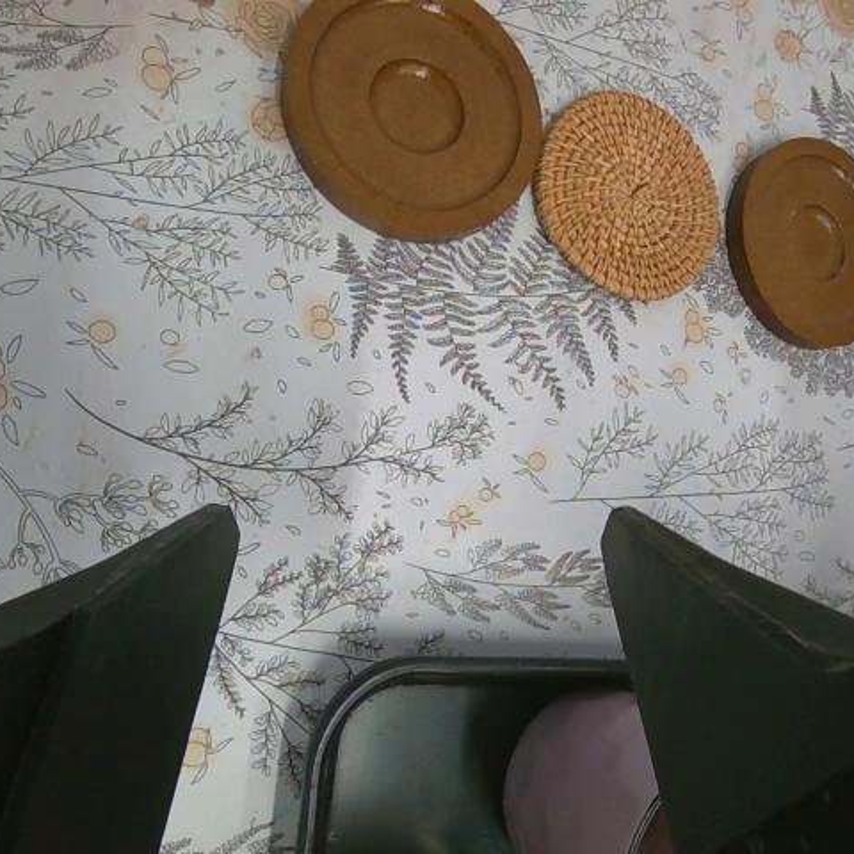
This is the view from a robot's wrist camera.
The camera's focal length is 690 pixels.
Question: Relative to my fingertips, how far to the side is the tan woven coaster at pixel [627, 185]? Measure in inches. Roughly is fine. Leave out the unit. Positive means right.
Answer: 4

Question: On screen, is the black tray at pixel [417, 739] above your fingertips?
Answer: no

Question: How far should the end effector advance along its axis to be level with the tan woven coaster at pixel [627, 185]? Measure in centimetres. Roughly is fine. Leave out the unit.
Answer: 21

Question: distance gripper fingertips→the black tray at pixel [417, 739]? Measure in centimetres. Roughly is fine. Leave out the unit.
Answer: 16

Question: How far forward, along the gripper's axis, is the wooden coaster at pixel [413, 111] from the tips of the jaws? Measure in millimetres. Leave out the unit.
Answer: 201

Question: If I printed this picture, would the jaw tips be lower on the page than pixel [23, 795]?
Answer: no

